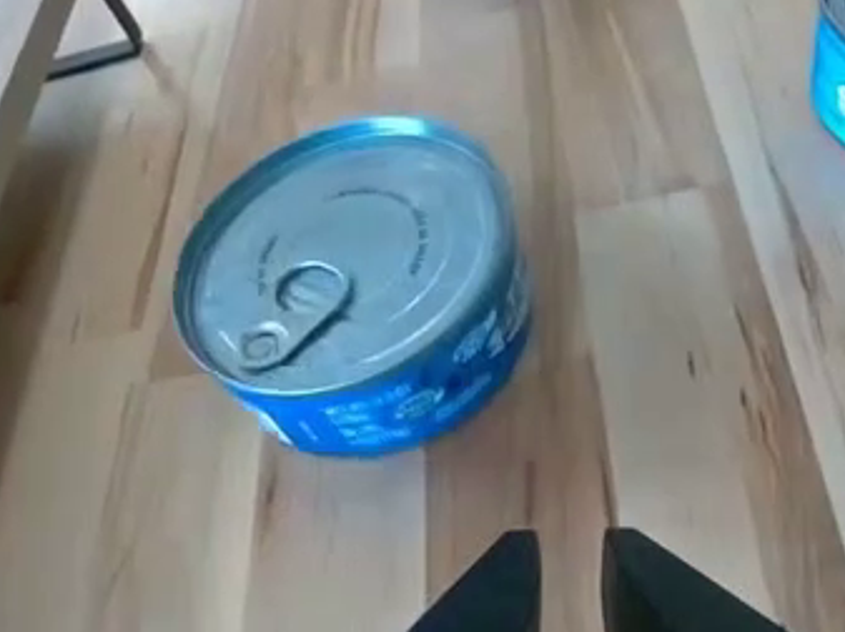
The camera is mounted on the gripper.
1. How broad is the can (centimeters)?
7.8
